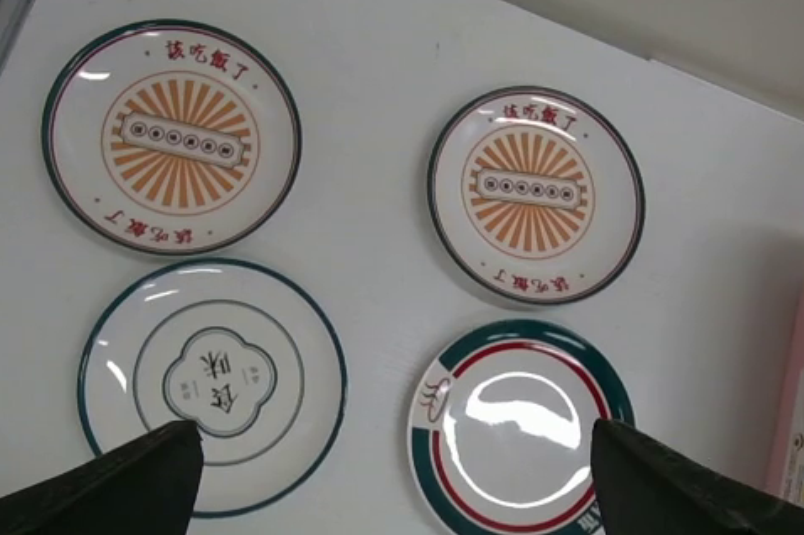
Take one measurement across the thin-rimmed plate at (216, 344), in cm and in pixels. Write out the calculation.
Physical size ≈ 18.3 cm
Edge pixels: (104, 311), (329, 450)
Size in the image = √((329 - 104)² + (450 - 311)²) = 264 px
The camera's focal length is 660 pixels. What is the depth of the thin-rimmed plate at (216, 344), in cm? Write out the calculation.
Distance = focal length × physical size / size in the image = 660 × 18.3 / 264 = 45.8 cm
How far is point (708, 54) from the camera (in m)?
0.558
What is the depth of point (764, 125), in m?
0.581
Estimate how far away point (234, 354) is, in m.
0.470
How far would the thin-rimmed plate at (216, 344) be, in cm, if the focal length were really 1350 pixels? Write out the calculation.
Distance = focal length × physical size / size in the image = 1350 × 18.3 / 264 = 93.6 cm
